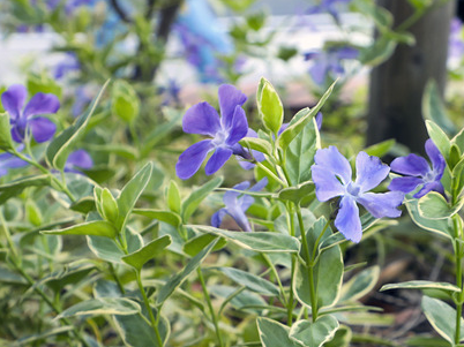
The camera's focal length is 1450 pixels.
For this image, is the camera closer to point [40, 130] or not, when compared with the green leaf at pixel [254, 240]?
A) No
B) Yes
A) No

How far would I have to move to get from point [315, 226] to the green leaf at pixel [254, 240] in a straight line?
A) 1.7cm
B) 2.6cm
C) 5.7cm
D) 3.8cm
D) 3.8cm

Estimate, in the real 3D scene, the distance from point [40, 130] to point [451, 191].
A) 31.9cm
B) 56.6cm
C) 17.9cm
A) 31.9cm

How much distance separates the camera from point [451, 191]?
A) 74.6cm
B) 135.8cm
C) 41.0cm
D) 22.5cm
A) 74.6cm

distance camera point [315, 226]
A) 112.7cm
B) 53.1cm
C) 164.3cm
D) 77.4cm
D) 77.4cm

